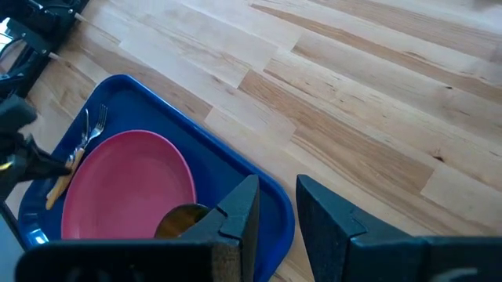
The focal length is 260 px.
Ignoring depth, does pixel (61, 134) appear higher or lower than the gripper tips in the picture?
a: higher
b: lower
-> a
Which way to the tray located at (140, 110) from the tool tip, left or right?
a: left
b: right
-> a
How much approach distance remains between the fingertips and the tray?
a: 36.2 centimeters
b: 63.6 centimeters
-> a
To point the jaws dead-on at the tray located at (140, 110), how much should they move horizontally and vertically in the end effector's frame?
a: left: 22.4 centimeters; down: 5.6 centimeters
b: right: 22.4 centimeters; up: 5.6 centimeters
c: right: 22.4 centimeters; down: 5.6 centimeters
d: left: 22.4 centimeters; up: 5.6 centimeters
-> a
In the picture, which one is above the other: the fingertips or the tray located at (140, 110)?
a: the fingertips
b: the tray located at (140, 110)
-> b
